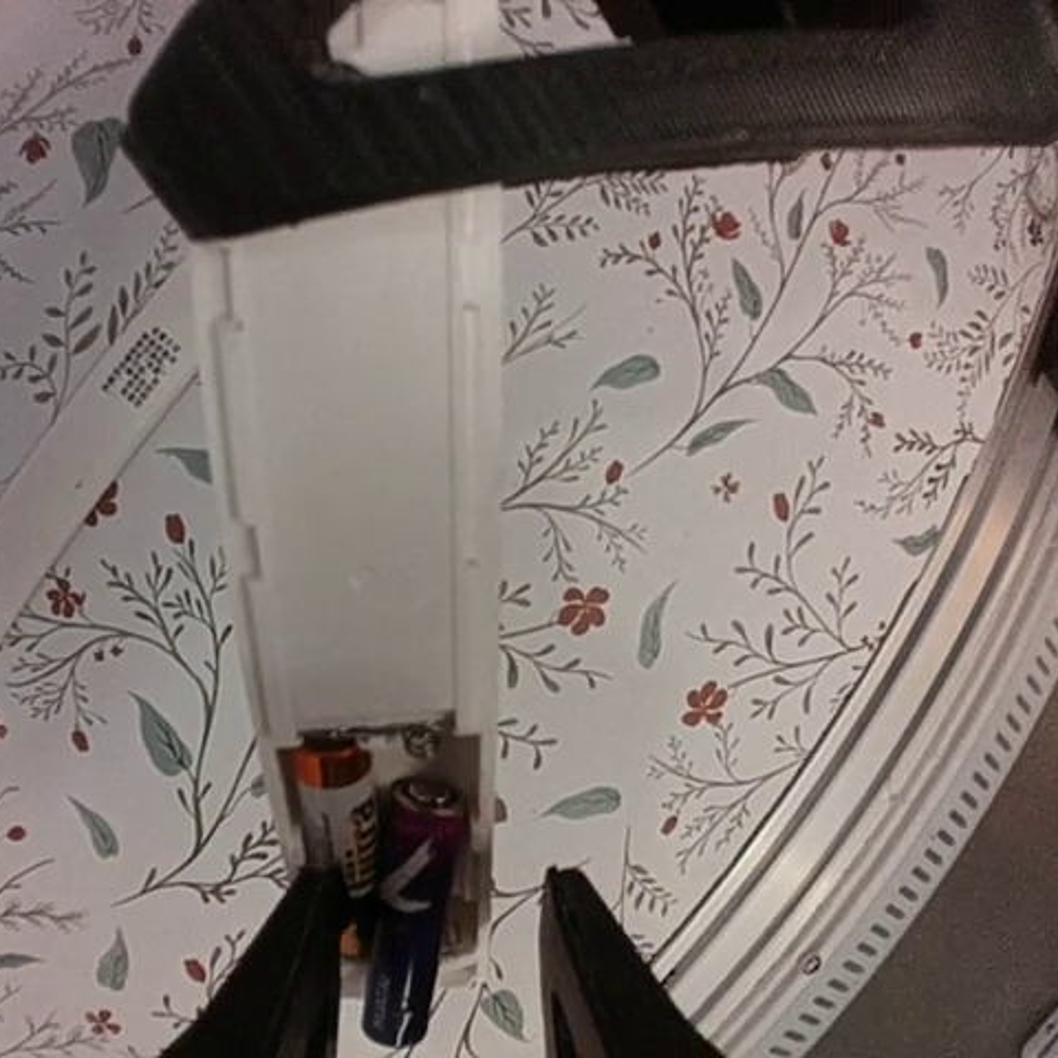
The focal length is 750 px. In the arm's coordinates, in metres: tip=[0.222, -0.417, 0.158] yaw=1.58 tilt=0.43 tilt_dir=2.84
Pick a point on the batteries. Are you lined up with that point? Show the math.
Batteries: at (417, 882)
Spot straight below the gripper: (440, 902)
Gap right in the image: about -0.003 m
Gap up in the image: about 0.004 m
Image right, in the arm's axes = (cos(yaw), sin(yaw)) = (cos(1.58), sin(1.58)) = (-0.009, 1.000)
Image up, in the arm's axes = (-sin(yaw), cos(yaw)) = (-1.000, -0.009)
Move = gap right * image right + gap up * image up = -0.003 * (-0.009, 1.000) + 0.004 * (-1.000, -0.009) = (-0.004, -0.003) m
New position = tip + move = (0.222, -0.417) + (-0.004, -0.003) = (0.218, -0.420) m
Distance to move = sqrt((-0.004)^2 + (-0.003)^2) = 0.005 m
Lined up (within 0.02 m)? 0.005 < 0.02, so yes
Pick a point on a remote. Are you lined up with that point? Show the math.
Remote: at (360, 441)
Spot straight below the gripper: (440, 902)
Gap right in the image: about -0.010 m
Gap up in the image: about 0.061 m
Image right, in the arm's axes = (cos(yaw), sin(yaw)) = (cos(1.58), sin(1.58)) = (-0.009, 1.000)
Image up, in the arm's axes = (-sin(yaw), cos(yaw)) = (-1.000, -0.009)
Move = gap right * image right + gap up * image up = -0.010 * (-0.009, 1.000) + 0.061 * (-1.000, -0.009) = (-0.061, -0.011) m
New position = tip + move = (0.222, -0.417) + (-0.061, -0.011) = (0.161, -0.428) m
Distance to move = sqrt((-0.061)^2 + (-0.011)^2) = 0.062 m
Lined up (within 0.02 m)? 0.062 >= 0.02, so no
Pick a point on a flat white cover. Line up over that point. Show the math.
Flat white cover: at (73, 497)
Spot straight below the gripper: (440, 902)
Gap right in the image: about -0.100 m
Gap up in the image: about 0.056 m
Image right, in the arm's axes = (cos(yaw), sin(yaw)) = (cos(1.58), sin(1.58)) = (-0.009, 1.000)
Image up, in the arm's axes = (-sin(yaw), cos(yaw)) = (-1.000, -0.009)
Move = gap right * image right + gap up * image up = -0.100 * (-0.009, 1.000) + 0.056 * (-1.000, -0.009) = (-0.055, -0.101) m
New position = tip + move = (0.222, -0.417) + (-0.055, -0.101) = (0.167, -0.518) m
Distance to move = sqrt((-0.055)^2 + (-0.101)^2) = 0.115 m
Already lined up (within 0.02 m)? 0.115 >= 0.02, so no
